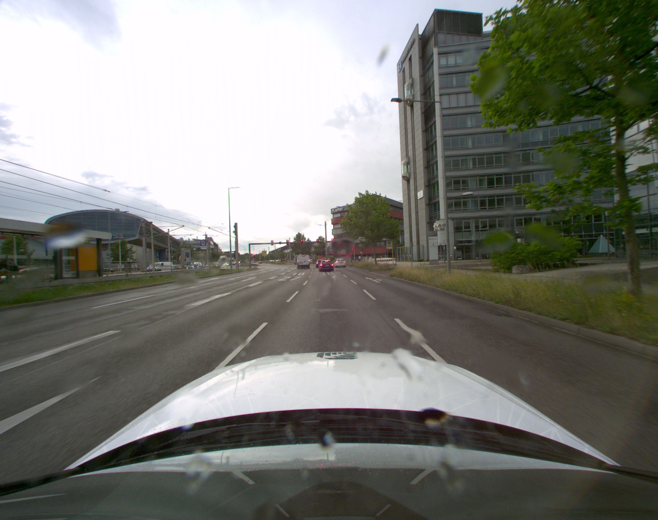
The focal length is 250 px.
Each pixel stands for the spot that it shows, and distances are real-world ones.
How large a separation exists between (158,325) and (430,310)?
23.6 ft

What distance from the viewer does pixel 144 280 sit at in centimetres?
1704

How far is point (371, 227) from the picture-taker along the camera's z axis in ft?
97.4

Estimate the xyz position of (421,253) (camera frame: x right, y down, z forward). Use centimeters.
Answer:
(1662, -100, 4640)

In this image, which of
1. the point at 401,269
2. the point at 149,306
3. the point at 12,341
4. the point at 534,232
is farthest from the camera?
the point at 534,232

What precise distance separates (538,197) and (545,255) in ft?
46.4

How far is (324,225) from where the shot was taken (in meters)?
68.9

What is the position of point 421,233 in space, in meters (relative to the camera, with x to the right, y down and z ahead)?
(16.53, -4.55, 46.31)

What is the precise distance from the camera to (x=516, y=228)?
40.0 meters

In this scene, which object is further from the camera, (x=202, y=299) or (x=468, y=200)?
(x=468, y=200)

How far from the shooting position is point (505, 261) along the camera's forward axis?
1690cm

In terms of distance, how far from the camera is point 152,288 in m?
14.4

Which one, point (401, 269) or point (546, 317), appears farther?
point (401, 269)

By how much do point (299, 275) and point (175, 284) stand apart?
32.6ft

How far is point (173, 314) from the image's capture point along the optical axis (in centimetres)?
714

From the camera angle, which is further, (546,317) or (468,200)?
(468,200)

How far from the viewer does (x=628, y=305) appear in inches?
193

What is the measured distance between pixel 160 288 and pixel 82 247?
4.60 meters

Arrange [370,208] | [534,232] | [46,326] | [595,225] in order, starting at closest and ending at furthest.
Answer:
[46,326]
[370,208]
[534,232]
[595,225]

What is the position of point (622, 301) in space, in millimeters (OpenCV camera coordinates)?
(6218, 905, 5292)

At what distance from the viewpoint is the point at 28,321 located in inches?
263

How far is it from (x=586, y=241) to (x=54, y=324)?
56.7 meters

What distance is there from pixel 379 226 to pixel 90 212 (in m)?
85.9
